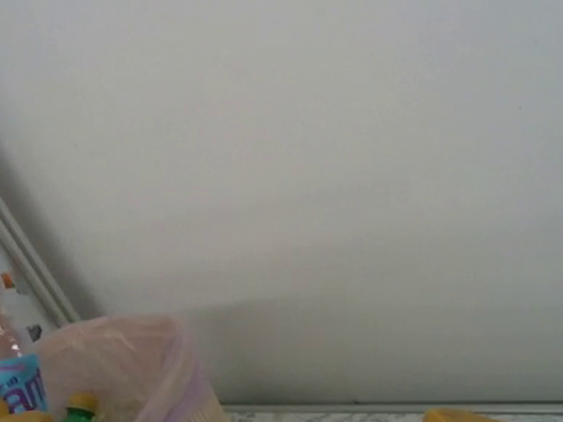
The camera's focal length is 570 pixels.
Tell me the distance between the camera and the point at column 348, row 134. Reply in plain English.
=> The camera is 61.5cm from the point at column 348, row 134.
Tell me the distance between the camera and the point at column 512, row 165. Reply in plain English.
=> The camera is 57.2cm from the point at column 512, row 165.
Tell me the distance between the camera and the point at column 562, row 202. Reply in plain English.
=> The camera is 57.4cm from the point at column 562, row 202.
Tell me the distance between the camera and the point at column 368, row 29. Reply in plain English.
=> The camera is 55.4cm from the point at column 368, row 29.
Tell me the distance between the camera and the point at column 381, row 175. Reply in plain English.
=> The camera is 62.5cm from the point at column 381, row 175.
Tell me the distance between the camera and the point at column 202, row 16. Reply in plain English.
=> The camera is 60.4cm from the point at column 202, row 16.
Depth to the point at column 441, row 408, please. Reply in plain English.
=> 71.8cm from the camera.
